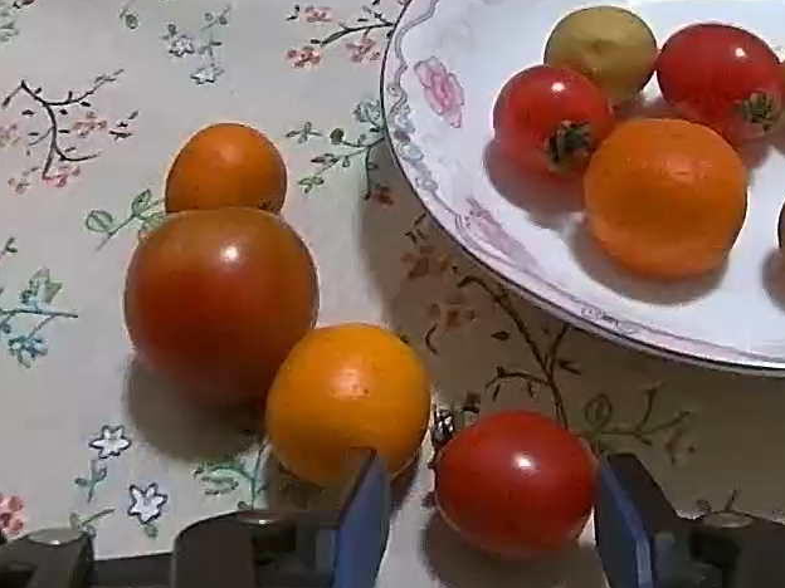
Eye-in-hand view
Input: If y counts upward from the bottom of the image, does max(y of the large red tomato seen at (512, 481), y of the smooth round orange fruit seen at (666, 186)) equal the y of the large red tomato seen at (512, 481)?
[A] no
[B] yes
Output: [A]
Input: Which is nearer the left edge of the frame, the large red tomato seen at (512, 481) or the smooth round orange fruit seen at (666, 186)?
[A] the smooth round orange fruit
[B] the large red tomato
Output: [B]
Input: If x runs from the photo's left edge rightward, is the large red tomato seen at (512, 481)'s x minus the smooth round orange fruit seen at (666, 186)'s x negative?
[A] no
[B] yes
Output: [B]
